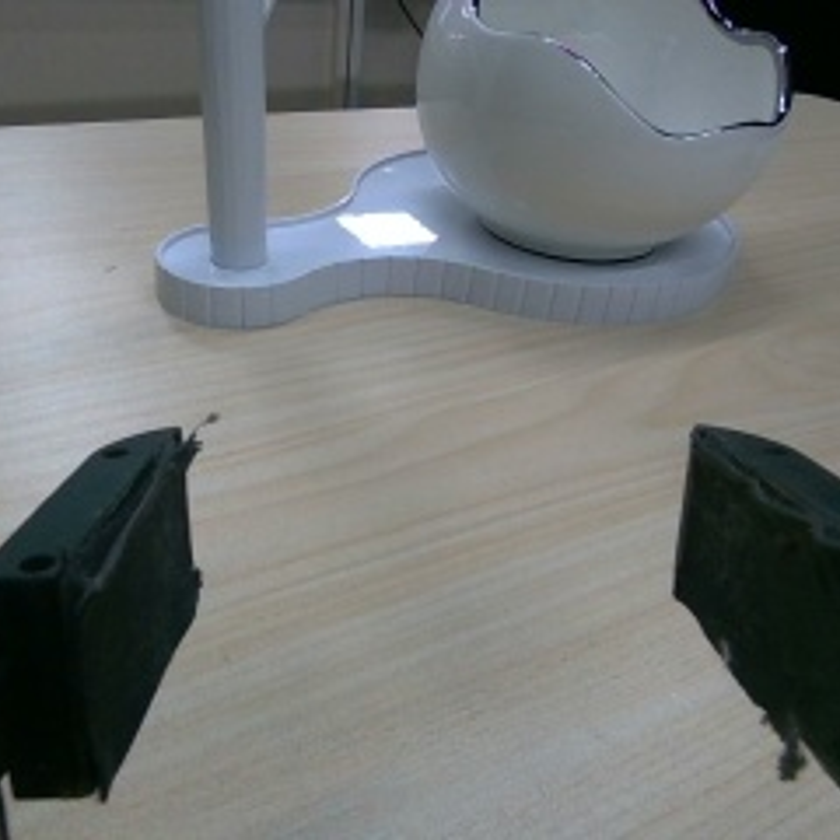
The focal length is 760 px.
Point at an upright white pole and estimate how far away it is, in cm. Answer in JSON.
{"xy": [232, 120], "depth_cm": 23.6}
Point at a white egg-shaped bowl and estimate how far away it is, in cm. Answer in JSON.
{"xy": [589, 120], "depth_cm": 23.3}
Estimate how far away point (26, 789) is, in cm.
6.9
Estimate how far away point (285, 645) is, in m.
0.156
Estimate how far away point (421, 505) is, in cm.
19.5
